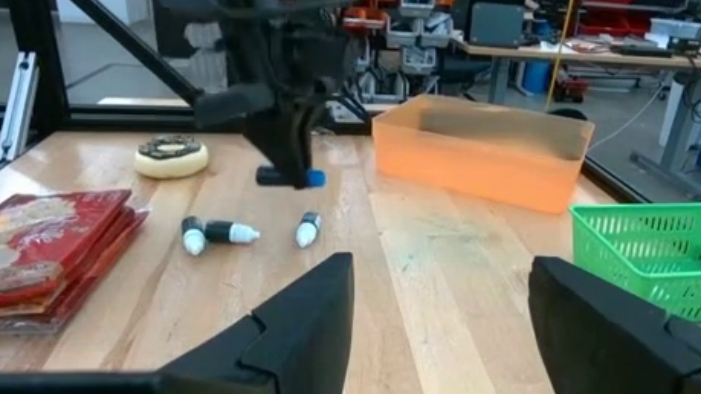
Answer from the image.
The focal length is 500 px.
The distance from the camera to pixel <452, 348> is 34.4 cm.
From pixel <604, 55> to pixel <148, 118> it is 226.9 cm.
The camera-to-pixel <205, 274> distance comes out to 42.1 cm.
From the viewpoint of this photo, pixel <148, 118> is 75.3 cm away.
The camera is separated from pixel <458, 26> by 234.4 cm.
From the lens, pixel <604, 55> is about 231.5 cm away.
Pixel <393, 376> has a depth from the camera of 32.0 cm.
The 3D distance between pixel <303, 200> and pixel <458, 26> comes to 205.5 cm.
